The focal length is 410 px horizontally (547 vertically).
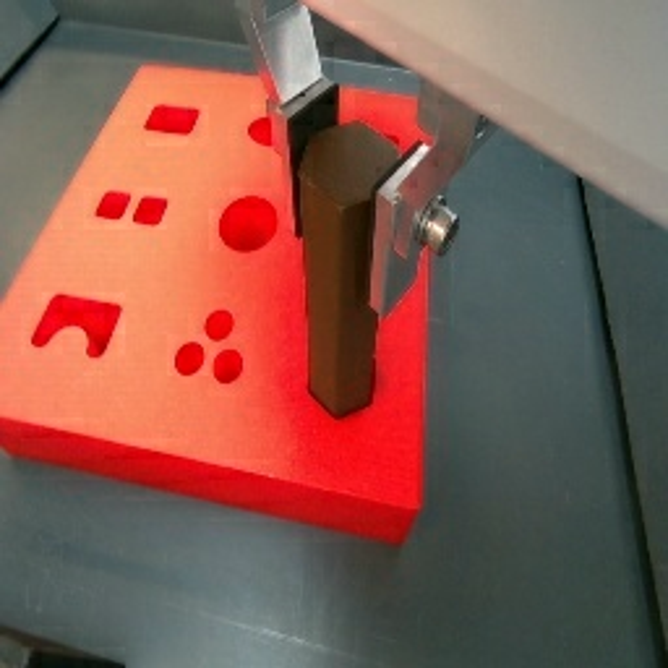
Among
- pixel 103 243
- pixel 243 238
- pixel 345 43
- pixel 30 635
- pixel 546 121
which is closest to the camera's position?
pixel 546 121

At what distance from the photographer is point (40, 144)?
352mm

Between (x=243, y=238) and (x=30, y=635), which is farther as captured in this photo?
(x=243, y=238)

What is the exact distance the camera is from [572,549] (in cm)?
21.6

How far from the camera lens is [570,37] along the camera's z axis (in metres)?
0.060

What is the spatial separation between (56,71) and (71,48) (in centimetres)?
3.4

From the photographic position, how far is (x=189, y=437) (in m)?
0.188

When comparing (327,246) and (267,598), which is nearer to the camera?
(327,246)

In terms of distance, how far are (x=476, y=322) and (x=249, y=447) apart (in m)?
0.172

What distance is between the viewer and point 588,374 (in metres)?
0.262

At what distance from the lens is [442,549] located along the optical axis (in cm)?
21.6

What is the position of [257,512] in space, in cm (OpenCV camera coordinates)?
(-3.8, 7.3, 22.0)

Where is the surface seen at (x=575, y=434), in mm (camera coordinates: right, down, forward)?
(150, 46, 244)

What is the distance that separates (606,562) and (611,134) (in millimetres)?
216

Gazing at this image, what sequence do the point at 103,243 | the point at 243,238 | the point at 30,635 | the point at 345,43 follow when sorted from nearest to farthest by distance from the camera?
the point at 30,635 < the point at 103,243 < the point at 243,238 < the point at 345,43

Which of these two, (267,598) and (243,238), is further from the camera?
(243,238)

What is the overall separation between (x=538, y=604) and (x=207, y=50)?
45.0 cm

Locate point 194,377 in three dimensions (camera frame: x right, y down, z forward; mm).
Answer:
(-66, 16, 202)

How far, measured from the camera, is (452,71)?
2.93 inches

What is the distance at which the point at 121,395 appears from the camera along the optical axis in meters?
0.197

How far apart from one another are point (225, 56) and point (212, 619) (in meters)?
0.388

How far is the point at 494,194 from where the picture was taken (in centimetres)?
33.2

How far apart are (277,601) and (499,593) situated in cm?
11.3
